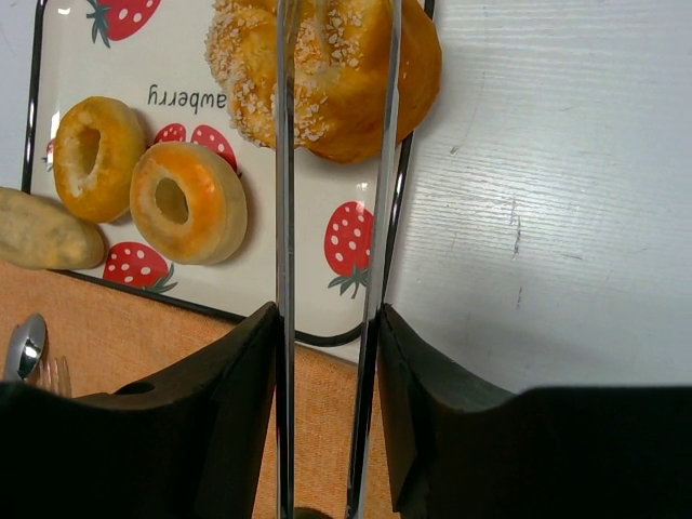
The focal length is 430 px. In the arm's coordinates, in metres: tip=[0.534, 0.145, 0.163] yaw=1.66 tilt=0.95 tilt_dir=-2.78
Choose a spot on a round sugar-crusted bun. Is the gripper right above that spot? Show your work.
Round sugar-crusted bun: at (336, 76)
Spot straight below the gripper: (411, 294)
Offset right in the picture ≈ -0.016 m
Offset up in the picture ≈ 0.105 m
Picture right, in the arm's axes = (cos(yaw), sin(yaw)) = (cos(1.66), sin(1.66)) = (-0.089, 0.996)
Picture up, in the arm's axes = (-sin(yaw), cos(yaw)) = (-0.996, -0.089)
Move = offset right · picture right + offset up · picture up = -0.016 · (-0.089, 0.996) + 0.105 · (-0.996, -0.089) = (-0.103, -0.025) m
Target = tip + move = (0.534, 0.145) + (-0.103, -0.025) = (0.431, 0.120) m
Distance to move = √((-0.103)² + (-0.025)²) = 0.106 m
Lined up (within 0.02 m)? 0.106 ≥ 0.02, so no
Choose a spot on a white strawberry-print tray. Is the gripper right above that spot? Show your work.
White strawberry-print tray: at (163, 44)
Spot straight below the gripper: (411, 294)
Offset right in the picture ≈ -0.200 m
Offset up in the picture ≈ 0.197 m
Picture right, in the arm's axes = (cos(yaw), sin(yaw)) = (cos(1.66), sin(1.66)) = (-0.089, 0.996)
Picture up, in the arm's axes = (-sin(yaw), cos(yaw)) = (-0.996, -0.089)
Move = offset right · picture right + offset up · picture up = -0.200 · (-0.089, 0.996) + 0.197 · (-0.996, -0.089) = (-0.178, -0.217) m
Target = tip + move = (0.534, 0.145) + (-0.178, -0.217) = (0.356, -0.072) m
Distance to move = √((-0.178)² + (-0.217)²) = 0.281 m
Lined up (within 0.02 m)? 0.281 ≥ 0.02, so no
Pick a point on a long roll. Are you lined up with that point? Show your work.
Long roll: at (38, 229)
Spot straight below the gripper: (411, 294)
Offset right in the picture ≈ -0.305 m
Offset up in the picture ≈ 0.047 m
Picture right, in the arm's axes = (cos(yaw), sin(yaw)) = (cos(1.66), sin(1.66)) = (-0.089, 0.996)
Picture up, in the arm's axes = (-sin(yaw), cos(yaw)) = (-0.996, -0.089)
Move = offset right · picture right + offset up · picture up = -0.305 · (-0.089, 0.996) + 0.047 · (-0.996, -0.089) = (-0.020, -0.308) m
Target = tip + move = (0.534, 0.145) + (-0.020, -0.308) = (0.514, -0.163) m
Distance to move = √((-0.020)² + (-0.308)²) = 0.309 m
Lined up (within 0.02 m)? 0.309 ≥ 0.02, so no
